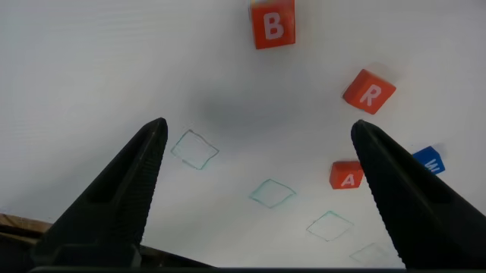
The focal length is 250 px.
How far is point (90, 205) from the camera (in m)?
0.078
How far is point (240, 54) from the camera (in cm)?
19.9
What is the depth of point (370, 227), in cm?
35.3
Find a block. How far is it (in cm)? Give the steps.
Location: (370, 90)
Edges: (351, 83), (385, 102)
Apparent span = √((385 - 351)² + (102 - 83)²) = 39 px
Real span ≈ 3.2 cm
Depth = focal length · real span / apparent span = 250 · 3.2 / 39 = 20.5 cm
